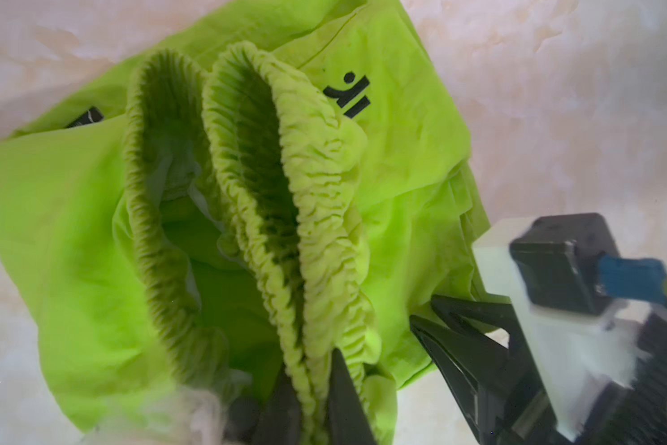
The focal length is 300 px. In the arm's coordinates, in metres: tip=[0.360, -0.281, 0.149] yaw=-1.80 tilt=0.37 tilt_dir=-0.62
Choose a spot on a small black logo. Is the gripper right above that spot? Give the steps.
Small black logo: at (344, 95)
Spot straight below the gripper: (310, 367)
Gap right in the image ≈ 0.041 m
Gap up in the image ≈ 0.098 m
Image right, in the arm's axes = (cos(yaw), sin(yaw)) = (cos(-1.80), sin(-1.80)) = (-0.227, -0.974)
Image up, in the arm's axes = (-sin(yaw), cos(yaw)) = (0.974, -0.227)
Move = gap right * image right + gap up * image up = 0.041 * (-0.227, -0.974) + 0.098 * (0.974, -0.227) = (0.086, -0.062) m
Goal = tip + move = (0.360, -0.281) + (0.086, -0.062) = (0.446, -0.343) m
Length of the move = sqrt(0.086^2 + (-0.062)^2) = 0.106 m
Lined up (within 0.02 m)? 0.106 >= 0.02, so no
